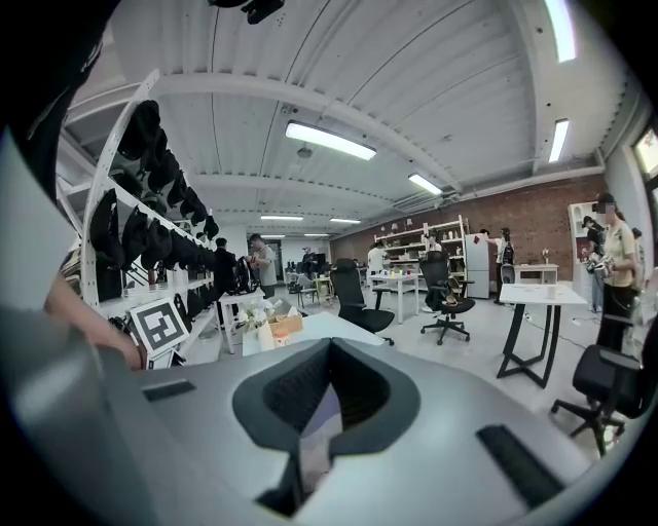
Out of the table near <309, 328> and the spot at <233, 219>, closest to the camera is the table near <309, 328>.
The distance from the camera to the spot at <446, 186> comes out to 3.3m.
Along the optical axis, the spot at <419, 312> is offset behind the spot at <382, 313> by 0.9m.
